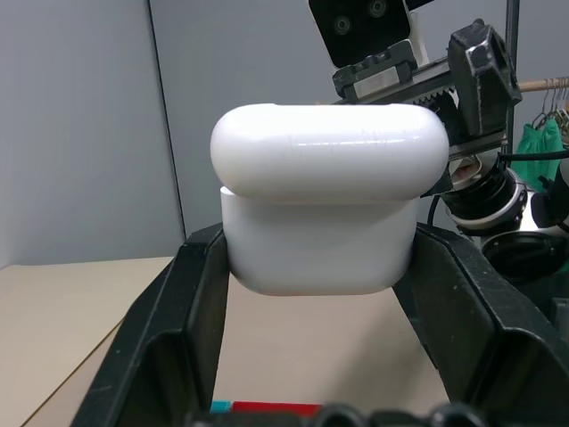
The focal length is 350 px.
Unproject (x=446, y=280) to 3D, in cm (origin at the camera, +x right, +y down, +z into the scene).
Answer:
(3.3, 1.4, 7.2)

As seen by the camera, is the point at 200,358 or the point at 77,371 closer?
the point at 200,358

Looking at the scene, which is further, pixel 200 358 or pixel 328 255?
pixel 328 255

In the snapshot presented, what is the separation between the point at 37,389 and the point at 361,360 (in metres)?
0.34

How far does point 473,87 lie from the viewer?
103mm

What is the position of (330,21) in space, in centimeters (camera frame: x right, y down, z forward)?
(2.1, -8.8, 16.1)

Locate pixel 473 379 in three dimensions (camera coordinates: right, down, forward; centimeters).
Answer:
(3.4, 3.0, 6.3)

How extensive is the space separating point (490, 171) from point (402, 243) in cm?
22.9

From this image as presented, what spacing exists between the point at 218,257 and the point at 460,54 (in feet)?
0.30

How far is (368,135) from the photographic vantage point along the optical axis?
0.07 metres

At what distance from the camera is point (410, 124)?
72 millimetres

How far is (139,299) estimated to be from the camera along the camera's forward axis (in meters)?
0.06

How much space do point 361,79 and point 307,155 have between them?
10.3cm

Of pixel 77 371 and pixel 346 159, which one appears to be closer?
pixel 346 159

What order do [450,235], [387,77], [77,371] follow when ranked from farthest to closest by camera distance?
[77,371] → [387,77] → [450,235]

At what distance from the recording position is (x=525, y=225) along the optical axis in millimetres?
290

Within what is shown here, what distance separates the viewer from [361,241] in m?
0.09

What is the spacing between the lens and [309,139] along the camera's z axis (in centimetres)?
7.1

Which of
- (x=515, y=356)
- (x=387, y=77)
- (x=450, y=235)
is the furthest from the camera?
(x=387, y=77)

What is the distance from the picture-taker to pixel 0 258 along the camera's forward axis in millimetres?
735

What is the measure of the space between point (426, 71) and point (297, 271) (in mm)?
108

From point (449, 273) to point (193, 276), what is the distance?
0.05m

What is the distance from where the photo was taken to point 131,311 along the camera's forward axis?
0.206 ft
